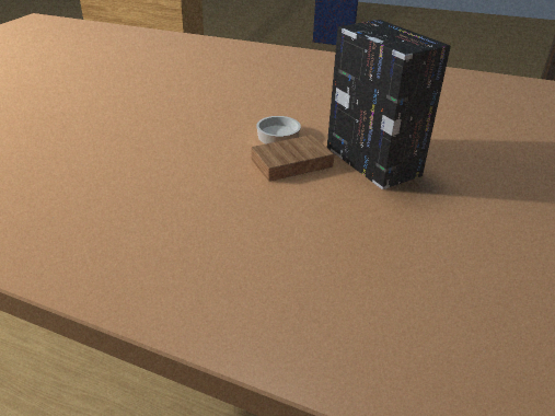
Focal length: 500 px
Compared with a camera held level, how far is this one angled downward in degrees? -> 37
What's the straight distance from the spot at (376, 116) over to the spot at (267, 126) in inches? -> 6.9
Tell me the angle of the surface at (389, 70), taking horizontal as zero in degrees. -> 90
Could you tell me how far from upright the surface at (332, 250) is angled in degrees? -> 90
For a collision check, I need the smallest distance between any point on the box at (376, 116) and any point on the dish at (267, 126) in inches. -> 1.5
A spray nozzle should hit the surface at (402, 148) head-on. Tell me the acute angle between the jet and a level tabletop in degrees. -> 0
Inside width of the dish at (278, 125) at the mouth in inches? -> 2.0
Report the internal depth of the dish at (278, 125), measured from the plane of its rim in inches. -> 0.5
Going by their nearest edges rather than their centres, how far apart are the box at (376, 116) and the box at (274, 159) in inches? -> 0.6
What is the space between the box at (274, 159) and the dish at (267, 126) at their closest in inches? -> 0.5
